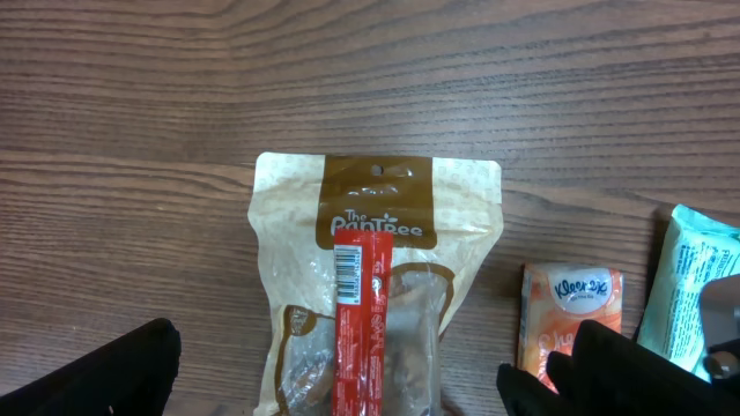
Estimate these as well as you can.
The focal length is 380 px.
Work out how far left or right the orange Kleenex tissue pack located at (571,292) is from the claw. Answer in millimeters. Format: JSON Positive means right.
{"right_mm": 117}
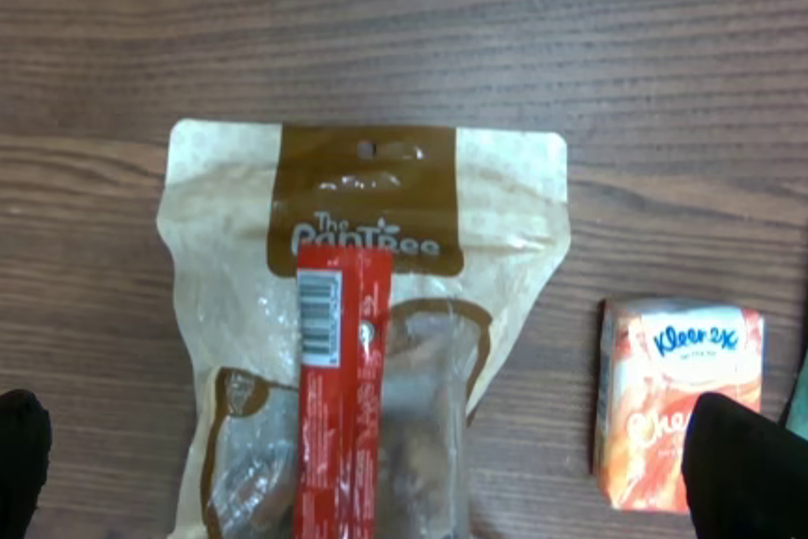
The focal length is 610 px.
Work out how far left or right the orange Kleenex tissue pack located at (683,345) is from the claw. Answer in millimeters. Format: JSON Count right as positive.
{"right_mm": 117}
